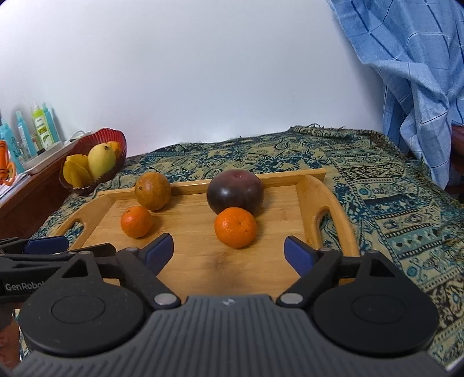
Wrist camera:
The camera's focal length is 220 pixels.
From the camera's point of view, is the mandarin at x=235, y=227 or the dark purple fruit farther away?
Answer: dark purple fruit
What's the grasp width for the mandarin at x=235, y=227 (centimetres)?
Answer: 4.2
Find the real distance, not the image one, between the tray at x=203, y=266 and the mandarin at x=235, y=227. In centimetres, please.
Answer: 5.1
